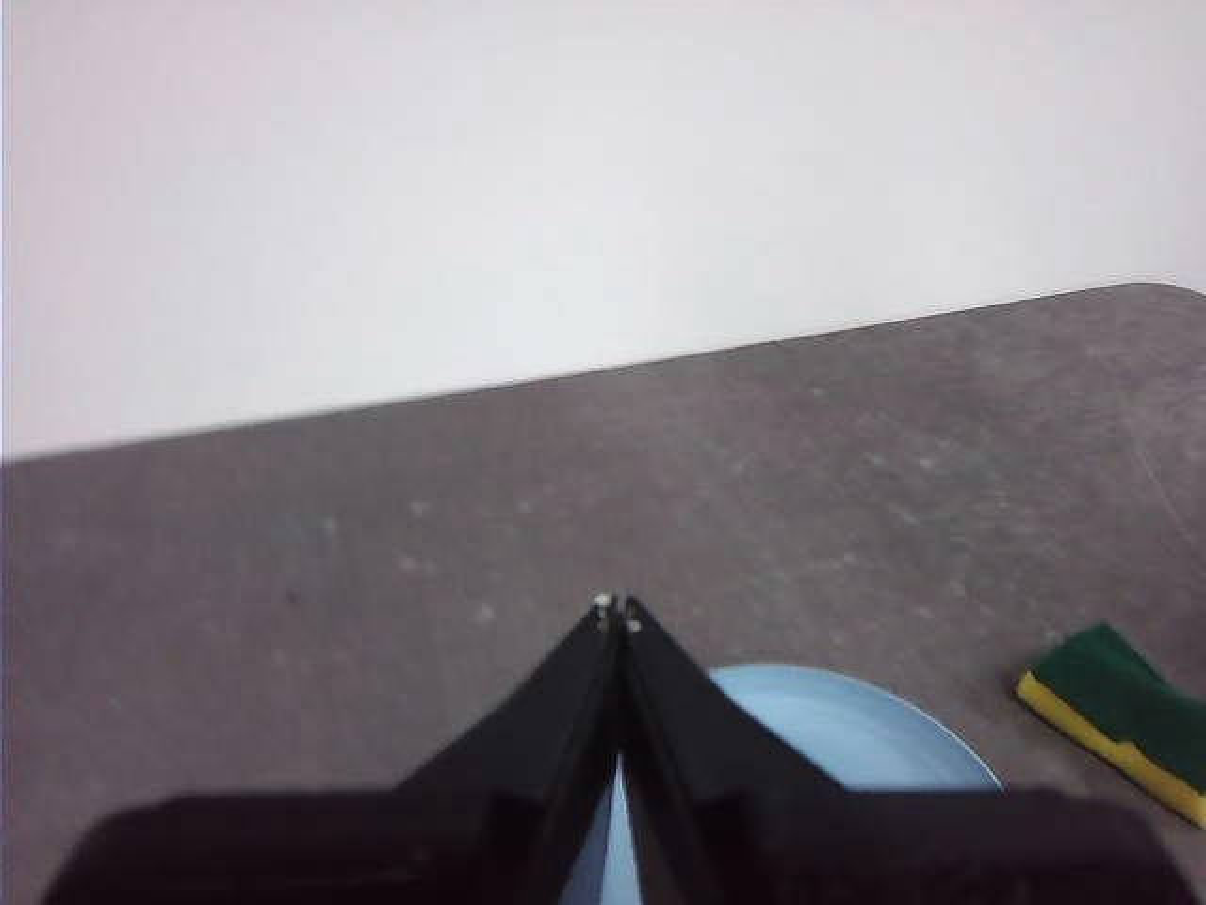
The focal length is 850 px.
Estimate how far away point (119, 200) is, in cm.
64.6
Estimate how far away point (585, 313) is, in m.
0.827
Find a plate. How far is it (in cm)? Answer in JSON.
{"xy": [848, 732], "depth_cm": 45.6}
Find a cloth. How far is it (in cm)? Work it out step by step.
Location: (1129, 704)
Opposite edges: (1106, 760), (1166, 683)
Span in the image = sqrt((1166 - 1106)**2 + (760 - 683)**2) = 98 px
True span ~ 5.0 cm
Depth = focal length * true span / span in the image = 850 * 5.0 / 98 = 43.4 cm
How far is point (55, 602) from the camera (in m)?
0.565
